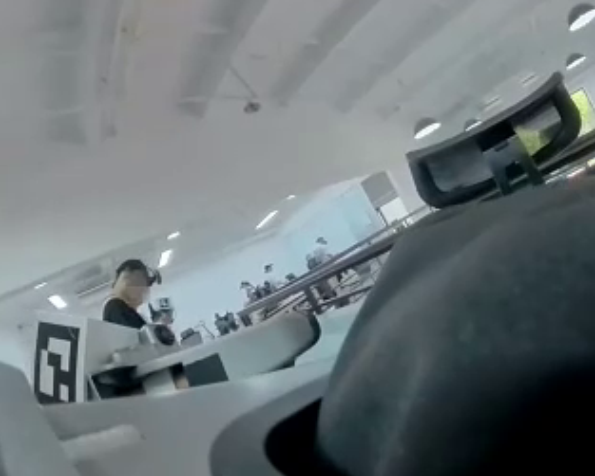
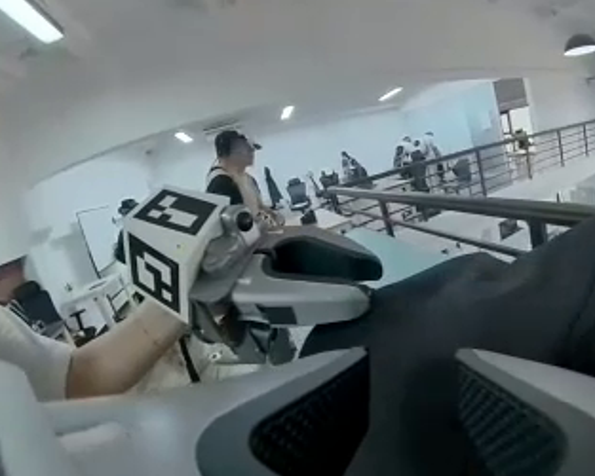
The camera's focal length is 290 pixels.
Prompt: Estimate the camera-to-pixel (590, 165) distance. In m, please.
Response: 3.97 m

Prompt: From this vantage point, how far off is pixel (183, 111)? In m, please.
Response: 3.30 m

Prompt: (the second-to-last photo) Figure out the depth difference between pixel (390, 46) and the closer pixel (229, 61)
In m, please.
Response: 0.51 m

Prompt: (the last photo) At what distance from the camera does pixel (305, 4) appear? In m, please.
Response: 2.98 m

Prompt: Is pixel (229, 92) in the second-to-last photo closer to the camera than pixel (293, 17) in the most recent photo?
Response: no

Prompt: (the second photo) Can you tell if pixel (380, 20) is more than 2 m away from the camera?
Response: yes

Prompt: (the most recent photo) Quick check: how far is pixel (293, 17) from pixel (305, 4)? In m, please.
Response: 0.23 m

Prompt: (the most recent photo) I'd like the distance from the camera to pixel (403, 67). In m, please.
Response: 3.36 m

